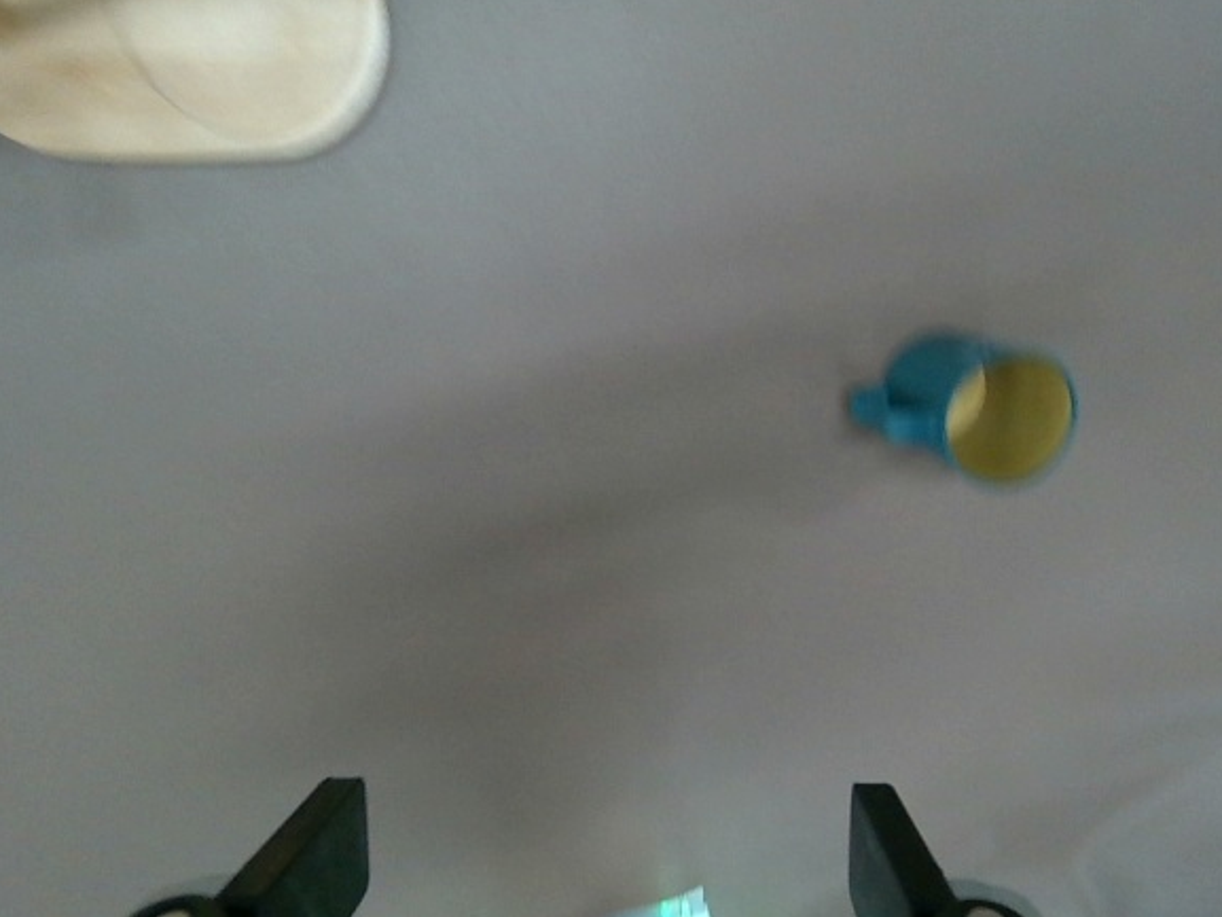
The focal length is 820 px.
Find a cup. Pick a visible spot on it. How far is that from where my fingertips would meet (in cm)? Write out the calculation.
Where the fingertips would meet: pixel (611, 798), depth ~ 16.4 cm
Cup: pixel (932, 403), depth ~ 46.3 cm
Ahead = object depth - fingertip depth = 46.3 - 16.4 = 29.9 cm
Right of the fingertips ~ 16.3 cm
Down from the fingertips ~ -11.0 cm
Total distance = sqrt(ahead**2 + right**2 + down**2) = sqrt(29.9**2 + 16.3**2 + (-11.0)**2) = 35.8 cm
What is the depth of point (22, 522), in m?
0.47
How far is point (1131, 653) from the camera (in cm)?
63.8
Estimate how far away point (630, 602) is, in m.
0.55
